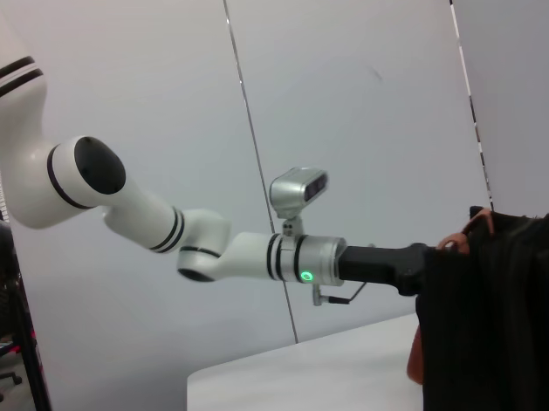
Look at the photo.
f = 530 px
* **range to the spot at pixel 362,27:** 94.7 centimeters
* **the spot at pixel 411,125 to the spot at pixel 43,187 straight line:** 66.4 centimeters
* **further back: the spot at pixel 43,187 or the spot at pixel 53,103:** The spot at pixel 53,103
